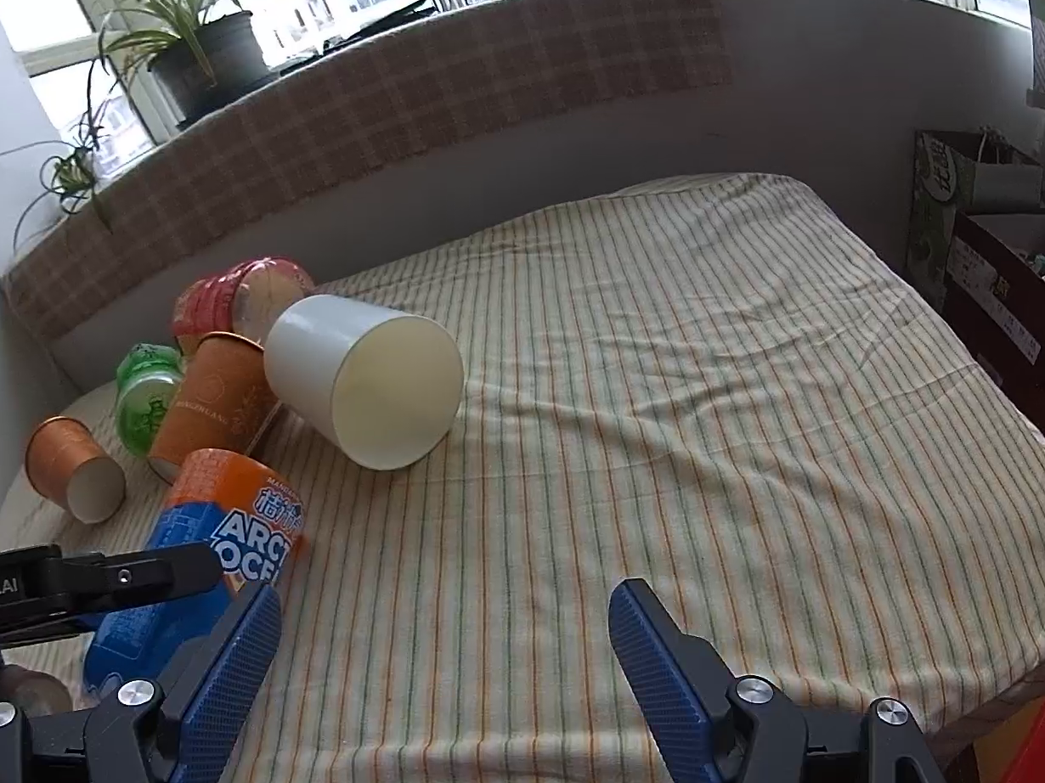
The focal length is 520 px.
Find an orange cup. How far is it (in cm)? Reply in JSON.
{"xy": [70, 470], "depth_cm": 29.2}
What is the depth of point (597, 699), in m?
0.15
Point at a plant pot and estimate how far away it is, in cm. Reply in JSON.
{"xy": [231, 44], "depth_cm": 43.6}
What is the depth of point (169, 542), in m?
0.18
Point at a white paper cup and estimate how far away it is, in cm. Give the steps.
Location: (377, 378)
Opposite edges: (317, 430), (413, 315)
Size in the image = √((413 − 317)² + (430 − 315)²) = 150 px
True size ≈ 6.5 cm
Depth = focal length × true size ÷ size in the image = 520 × 6.5 ÷ 150 = 22.5 cm
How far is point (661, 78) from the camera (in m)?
0.38
